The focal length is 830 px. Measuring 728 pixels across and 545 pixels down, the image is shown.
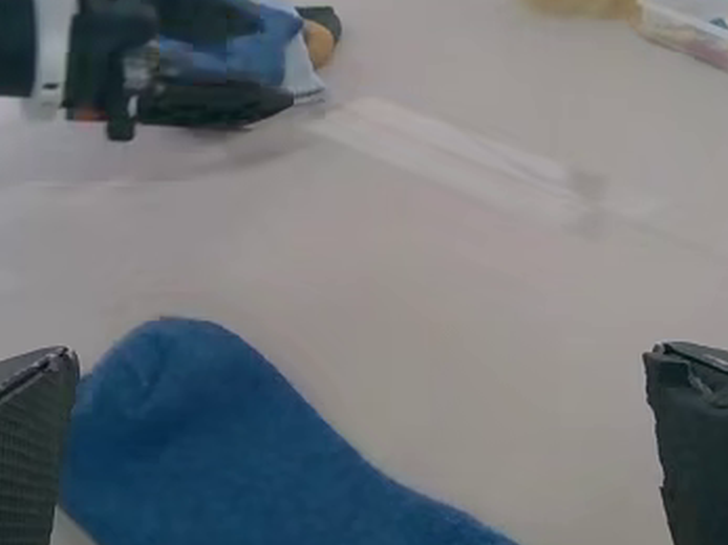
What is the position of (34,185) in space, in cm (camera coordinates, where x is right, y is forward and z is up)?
(-15.3, 37.4, 4.1)

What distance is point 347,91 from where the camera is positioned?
1.578ft

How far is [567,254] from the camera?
1.168ft

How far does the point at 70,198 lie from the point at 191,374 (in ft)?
0.50

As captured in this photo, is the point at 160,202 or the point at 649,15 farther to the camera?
the point at 649,15

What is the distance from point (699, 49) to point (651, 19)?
4.3cm

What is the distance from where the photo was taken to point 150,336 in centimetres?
26.2

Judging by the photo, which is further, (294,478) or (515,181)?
(515,181)

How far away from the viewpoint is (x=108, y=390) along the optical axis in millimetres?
250

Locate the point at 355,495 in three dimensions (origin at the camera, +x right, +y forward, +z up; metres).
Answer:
(-0.003, 0.232, -0.063)

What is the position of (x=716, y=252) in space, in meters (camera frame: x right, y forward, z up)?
(0.149, 0.365, 0.008)

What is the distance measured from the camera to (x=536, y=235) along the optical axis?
0.37 metres

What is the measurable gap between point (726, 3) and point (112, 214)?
470 mm

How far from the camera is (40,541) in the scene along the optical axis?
8.5cm

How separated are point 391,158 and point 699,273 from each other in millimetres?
152

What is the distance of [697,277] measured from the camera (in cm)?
34.9

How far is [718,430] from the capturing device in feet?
0.28

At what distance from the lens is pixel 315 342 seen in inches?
11.71

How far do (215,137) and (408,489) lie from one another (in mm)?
244

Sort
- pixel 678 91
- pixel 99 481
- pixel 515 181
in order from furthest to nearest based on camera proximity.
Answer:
pixel 678 91 > pixel 515 181 > pixel 99 481

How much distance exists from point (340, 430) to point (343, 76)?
0.29 meters

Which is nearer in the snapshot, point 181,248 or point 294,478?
point 294,478

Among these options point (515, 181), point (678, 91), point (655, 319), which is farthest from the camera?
point (678, 91)
